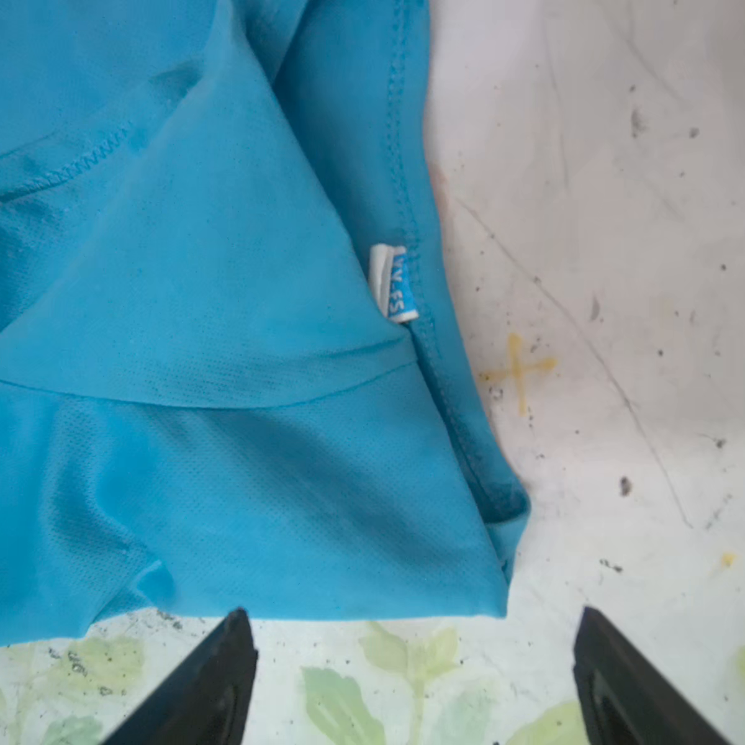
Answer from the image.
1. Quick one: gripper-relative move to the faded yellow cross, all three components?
To get to the faded yellow cross: 4.7 centimetres to the right, 3.0 centimetres up and 7.2 centimetres forward.
